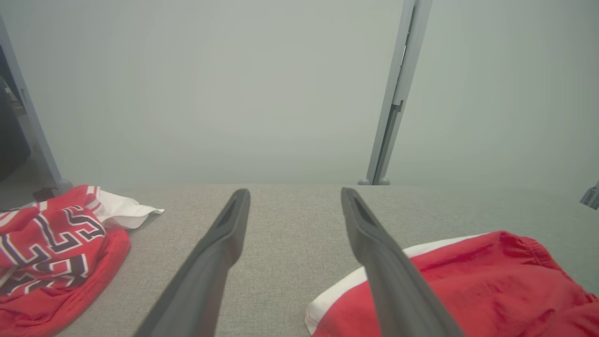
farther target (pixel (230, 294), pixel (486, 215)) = pixel (486, 215)
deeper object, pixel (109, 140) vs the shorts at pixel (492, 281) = pixel (109, 140)
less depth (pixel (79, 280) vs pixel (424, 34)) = pixel (79, 280)
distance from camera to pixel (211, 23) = 21 inches
